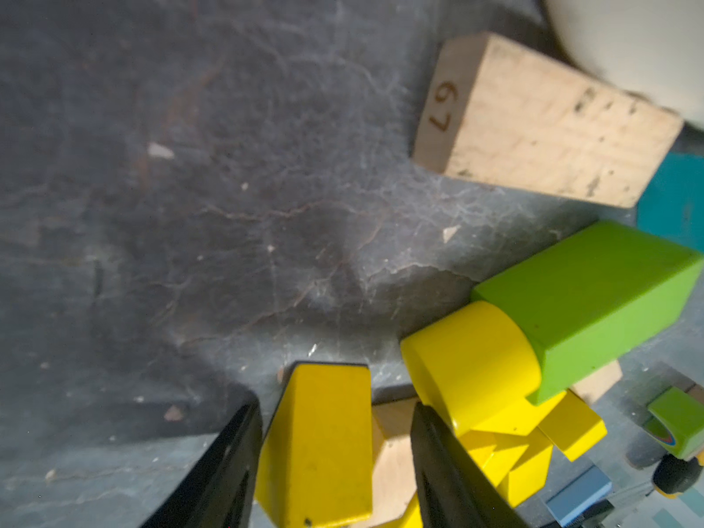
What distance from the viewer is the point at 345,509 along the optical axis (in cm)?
8.6

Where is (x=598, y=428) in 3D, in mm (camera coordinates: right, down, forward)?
(122, 77, 158)

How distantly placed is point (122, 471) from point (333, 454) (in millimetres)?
60

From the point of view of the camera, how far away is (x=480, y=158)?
0.064 m

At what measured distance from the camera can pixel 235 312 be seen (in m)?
0.072

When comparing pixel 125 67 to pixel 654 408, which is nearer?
pixel 125 67

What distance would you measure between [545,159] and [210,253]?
79 millimetres

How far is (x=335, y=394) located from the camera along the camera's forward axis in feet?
0.311

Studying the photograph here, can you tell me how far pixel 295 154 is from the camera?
0.197 feet

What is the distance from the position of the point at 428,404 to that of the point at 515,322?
0.119 ft

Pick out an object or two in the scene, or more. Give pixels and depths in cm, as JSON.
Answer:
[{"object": "rounded yellow block", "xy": [468, 366], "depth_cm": 9.1}, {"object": "green bar", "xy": [592, 297], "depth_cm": 9.3}, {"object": "upright yellow block", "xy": [317, 434], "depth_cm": 8.9}, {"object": "tan block", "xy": [537, 128], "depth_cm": 6.6}]

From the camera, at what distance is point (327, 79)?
56 mm

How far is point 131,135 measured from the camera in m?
0.048

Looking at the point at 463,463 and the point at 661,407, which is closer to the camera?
the point at 463,463

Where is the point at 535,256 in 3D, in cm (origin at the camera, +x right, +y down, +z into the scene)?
(6.4, -0.3, 10.9)

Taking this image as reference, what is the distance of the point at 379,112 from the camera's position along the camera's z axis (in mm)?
64

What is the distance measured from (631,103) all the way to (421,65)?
0.173ft

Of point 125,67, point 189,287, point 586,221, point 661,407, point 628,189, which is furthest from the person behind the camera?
point 661,407
